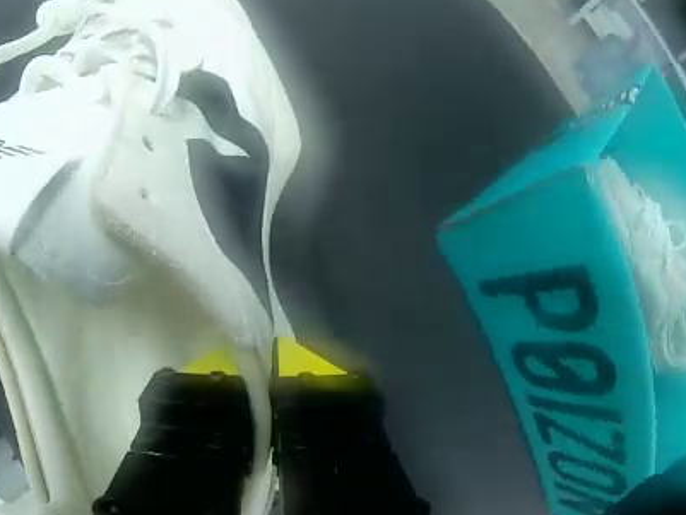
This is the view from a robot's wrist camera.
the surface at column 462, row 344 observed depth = 288 mm
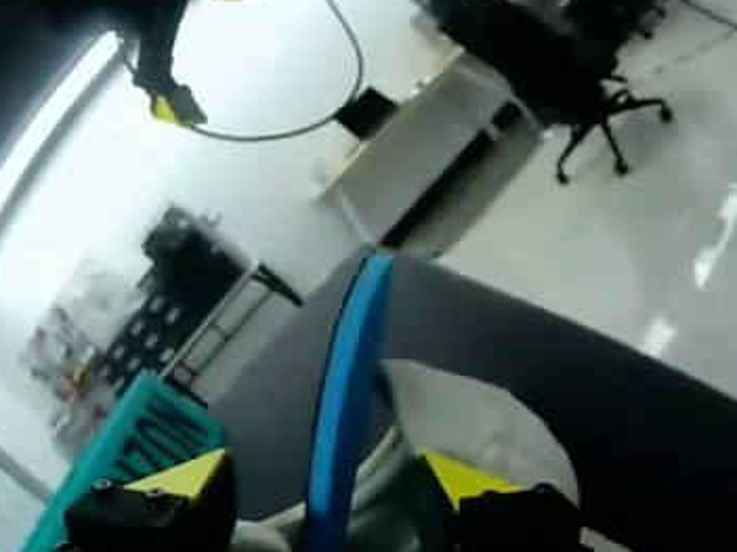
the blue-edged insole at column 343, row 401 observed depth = 103 mm
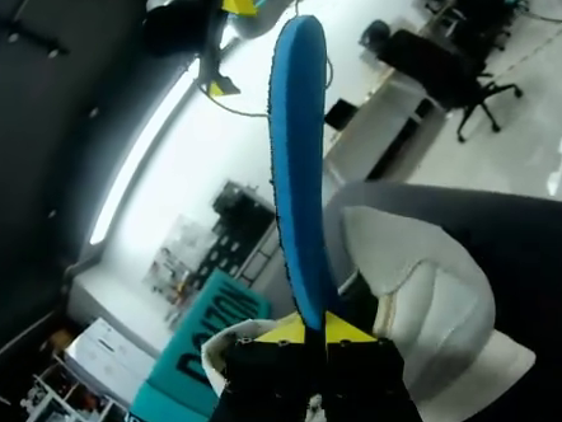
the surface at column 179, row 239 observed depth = 2920 mm
